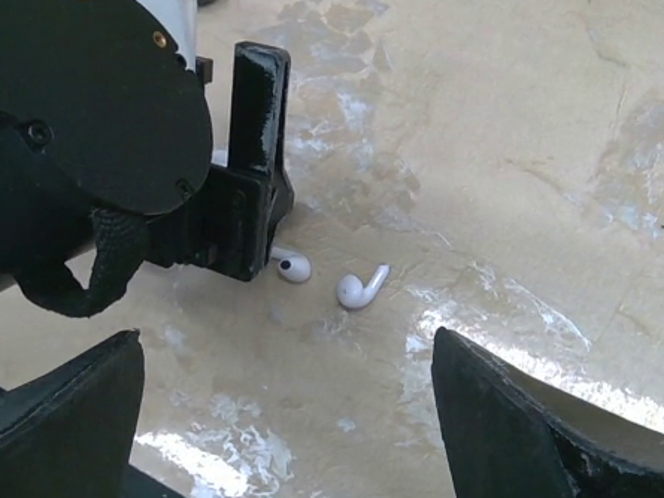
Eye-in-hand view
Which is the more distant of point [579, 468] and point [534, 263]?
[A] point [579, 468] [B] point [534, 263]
[B] point [534, 263]
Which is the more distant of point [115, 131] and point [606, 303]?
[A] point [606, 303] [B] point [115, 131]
[A] point [606, 303]
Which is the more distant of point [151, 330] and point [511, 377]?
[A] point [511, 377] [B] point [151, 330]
[B] point [151, 330]
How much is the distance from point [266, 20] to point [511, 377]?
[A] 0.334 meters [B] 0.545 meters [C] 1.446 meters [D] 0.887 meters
[A] 0.334 meters
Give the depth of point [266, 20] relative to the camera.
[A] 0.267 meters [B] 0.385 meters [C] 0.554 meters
[B] 0.385 meters
